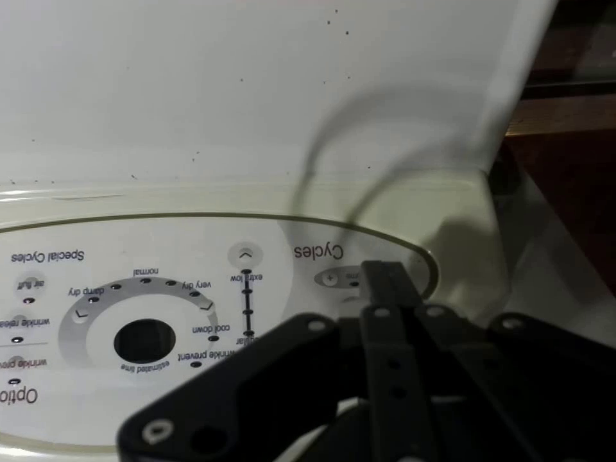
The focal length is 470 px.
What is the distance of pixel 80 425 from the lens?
0.254m

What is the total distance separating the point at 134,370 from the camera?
265mm

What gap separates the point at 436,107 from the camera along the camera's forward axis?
0.958 ft

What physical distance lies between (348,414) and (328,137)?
227 millimetres

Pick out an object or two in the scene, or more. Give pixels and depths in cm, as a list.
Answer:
- dark round display (144, 340): 27.0 cm
- grey oval time button (331, 277): 29.3 cm
- panel (99, 418): 25.6 cm

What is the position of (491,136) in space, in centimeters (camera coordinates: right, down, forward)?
(12.1, -6.2, 31.2)

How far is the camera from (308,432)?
0.379 feet

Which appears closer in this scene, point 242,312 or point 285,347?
point 285,347

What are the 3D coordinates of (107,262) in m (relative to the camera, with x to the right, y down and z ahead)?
(-0.121, 0.019, 0.281)

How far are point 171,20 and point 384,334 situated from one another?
0.200m

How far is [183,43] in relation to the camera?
247 mm

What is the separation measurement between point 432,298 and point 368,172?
9.4 centimetres

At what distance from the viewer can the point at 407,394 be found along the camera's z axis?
0.089m

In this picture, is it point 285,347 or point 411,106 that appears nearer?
point 285,347

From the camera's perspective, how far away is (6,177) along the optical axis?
291 mm

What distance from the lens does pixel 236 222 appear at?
299mm

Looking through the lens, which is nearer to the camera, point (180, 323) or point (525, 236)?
point (180, 323)

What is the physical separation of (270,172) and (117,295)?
0.399ft
